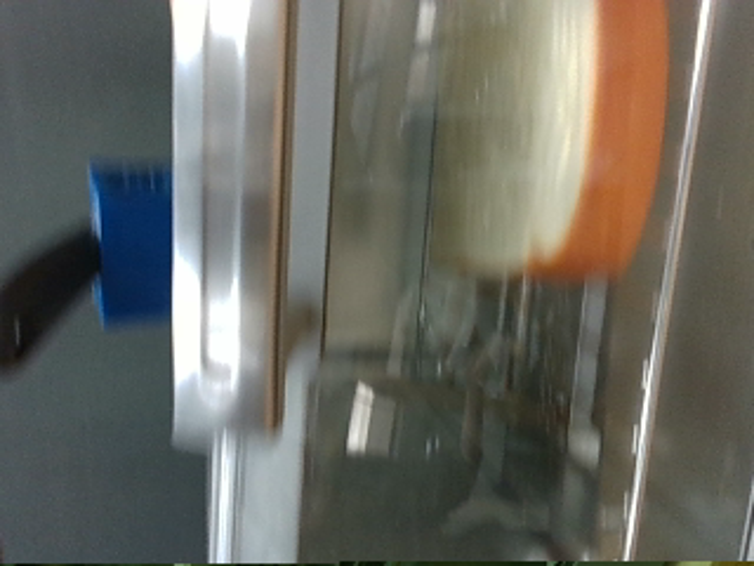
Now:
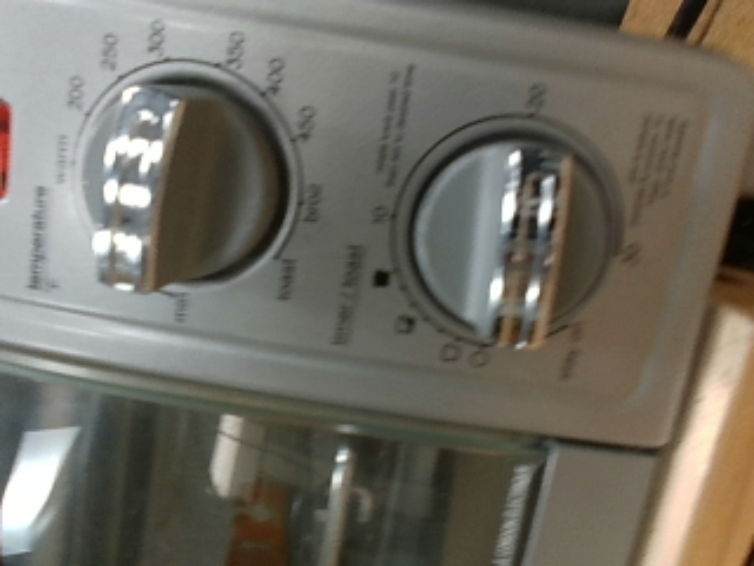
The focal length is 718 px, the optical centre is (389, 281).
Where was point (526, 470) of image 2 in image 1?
out of view
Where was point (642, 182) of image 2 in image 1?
out of view
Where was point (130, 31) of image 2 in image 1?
out of view
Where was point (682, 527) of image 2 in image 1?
out of view
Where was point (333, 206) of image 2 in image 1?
out of view
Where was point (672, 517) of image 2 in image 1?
out of view
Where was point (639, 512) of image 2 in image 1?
out of view
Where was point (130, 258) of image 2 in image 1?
out of view
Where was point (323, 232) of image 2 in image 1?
out of view
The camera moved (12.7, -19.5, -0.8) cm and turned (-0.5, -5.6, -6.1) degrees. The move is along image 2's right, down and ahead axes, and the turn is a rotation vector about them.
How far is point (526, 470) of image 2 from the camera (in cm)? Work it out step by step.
In image 1: out of view, so can't triangulate
Depth ≈ 15.3 cm
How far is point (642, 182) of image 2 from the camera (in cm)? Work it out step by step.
In image 1: out of view, so can't triangulate
Depth ≈ 13.5 cm
